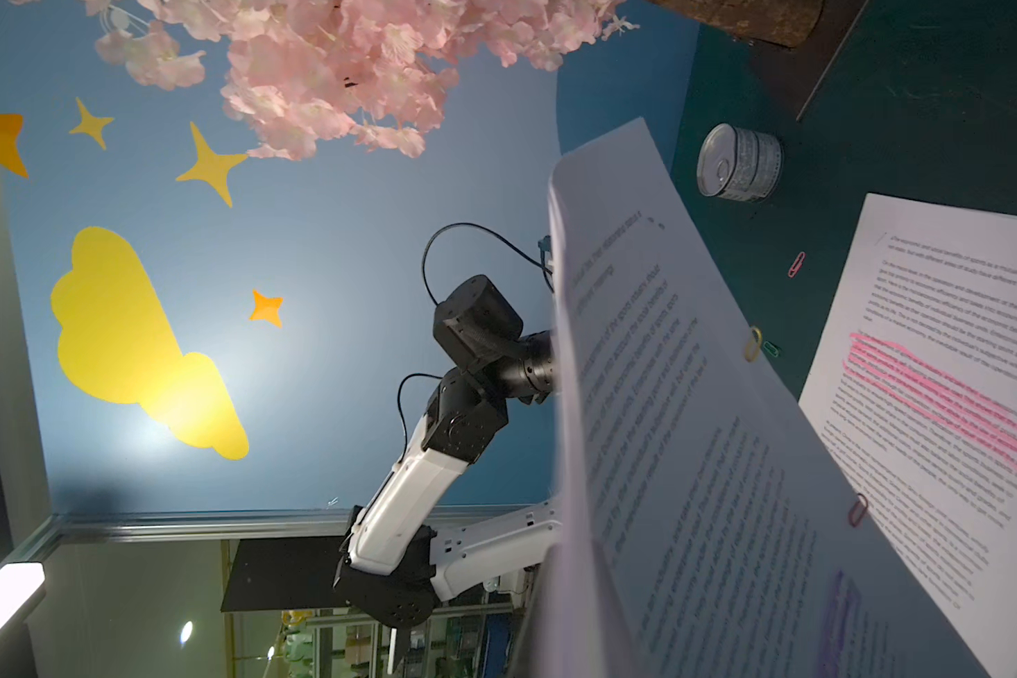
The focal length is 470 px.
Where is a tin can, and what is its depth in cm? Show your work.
Pixel: (741, 155)
Opposite edges: (699, 156), (779, 173)
Size in the image = sqrt((779 - 699)^2 + (173 - 156)^2) = 82 px
Actual size ≈ 9.1 cm
Distance from the camera = focal length * actual size / size in the image = 470 * 9.1 / 82 = 52.2 cm
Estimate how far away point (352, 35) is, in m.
0.363
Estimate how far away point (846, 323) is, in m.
0.420
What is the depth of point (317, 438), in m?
0.845
